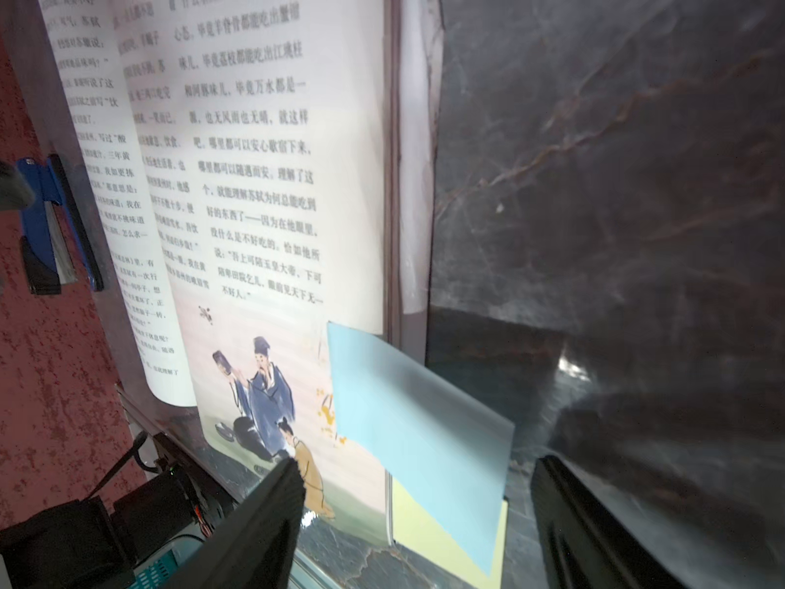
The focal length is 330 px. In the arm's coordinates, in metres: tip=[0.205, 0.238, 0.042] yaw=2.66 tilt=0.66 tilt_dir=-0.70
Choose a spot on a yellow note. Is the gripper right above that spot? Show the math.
Yellow note: at (438, 530)
Where the gripper would land: (473, 412)
Gap right in the image ~ -0.012 m
Gap up in the image ~ -0.061 m
Image right, in the arm's axes = (cos(yaw), sin(yaw)) = (cos(2.66), sin(2.66)) = (-0.886, 0.463)
Image up, in the arm's axes = (-sin(yaw), cos(yaw)) = (-0.463, -0.886)
Move = gap right * image right + gap up * image up = -0.012 * (-0.886, 0.463) + (-0.061) * (-0.463, -0.886) = (0.039, 0.048) m
Goal = tip + move = (0.205, 0.238) + (0.039, 0.048) = (0.244, 0.286) m
Length of the move = sqrt(0.039**2 + 0.048**2) = 0.062 m
Lined up (within 0.02 m)? 0.062 >= 0.02, so no
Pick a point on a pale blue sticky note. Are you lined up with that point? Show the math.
Pale blue sticky note: at (407, 433)
Where the gripper would land: (473, 412)
Gap right in the image ~ -0.022 m
Gap up in the image ~ -0.012 m
Image right, in the arm's axes = (cos(yaw), sin(yaw)) = (cos(2.66), sin(2.66)) = (-0.886, 0.463)
Image up, in the arm's axes = (-sin(yaw), cos(yaw)) = (-0.463, -0.886)
Move = gap right * image right + gap up * image up = -0.022 * (-0.886, 0.463) + (-0.012) * (-0.463, -0.886) = (0.025, 0.000) m
Goal = tip + move = (0.205, 0.238) + (0.025, 0.000) = (0.230, 0.238) m
Length of the move = sqrt(0.025**2 + 0.000**2) = 0.025 m
Lined up (within 0.02 m)? 0.025 >= 0.02, so no
